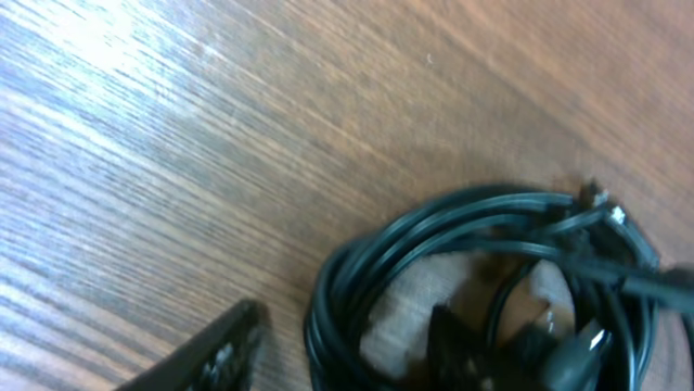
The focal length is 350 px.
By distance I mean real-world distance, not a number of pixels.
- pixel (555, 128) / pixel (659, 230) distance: 2.4 inches
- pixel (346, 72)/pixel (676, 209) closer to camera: pixel (346, 72)
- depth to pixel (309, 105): 4.0 inches
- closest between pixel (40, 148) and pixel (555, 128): pixel (40, 148)
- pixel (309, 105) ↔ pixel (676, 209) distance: 5.7 inches
